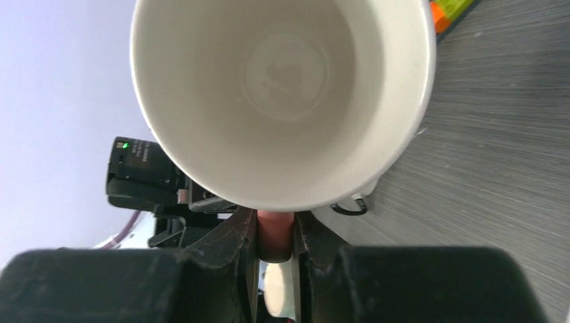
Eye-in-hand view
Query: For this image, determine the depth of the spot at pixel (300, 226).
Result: About 100 millimeters.
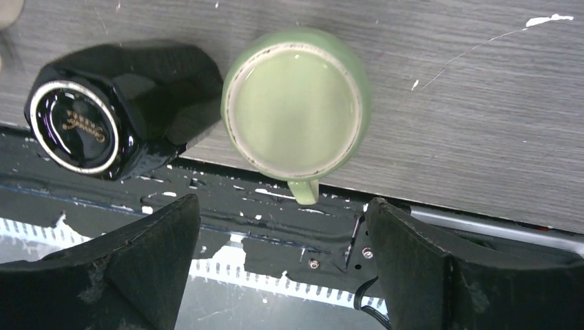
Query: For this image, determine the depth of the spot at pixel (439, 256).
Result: About 79 millimeters.
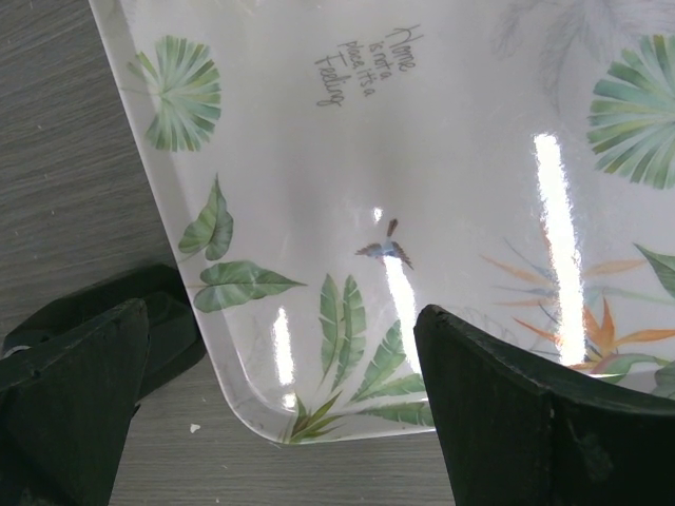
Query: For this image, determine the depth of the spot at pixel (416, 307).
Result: About 276 millimeters.
